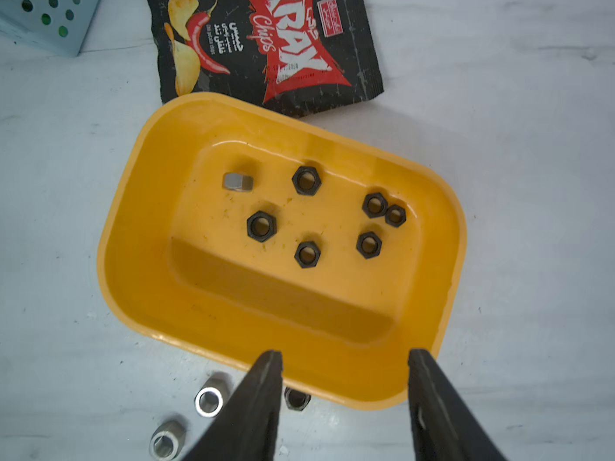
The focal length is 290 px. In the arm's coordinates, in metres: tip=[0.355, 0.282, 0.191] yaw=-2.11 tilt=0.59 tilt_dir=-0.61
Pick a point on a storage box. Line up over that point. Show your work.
Storage box: at (126, 190)
Spot straight below the gripper: (338, 284)
Gap right in the picture ≈ -0.149 m
Gap up in the picture ≈ 0.068 m
Picture right, in the arm's axes = (cos(yaw), sin(yaw)) = (cos(-2.11), sin(-2.11)) = (-0.513, -0.858)
Picture up, in the arm's axes = (-sin(yaw), cos(yaw)) = (0.858, -0.513)
Move = gap right × picture right + gap up × picture up = -0.149 × (-0.513, -0.858) + 0.068 × (0.858, -0.513) = (0.135, 0.093) m
Target = tip + move = (0.355, 0.282) + (0.135, 0.093) = (0.490, 0.375) m
Length of the move = √(0.135² + 0.093²) = 0.164 m
Already lined up (within 0.02 m)? 0.164 ≥ 0.02, so no
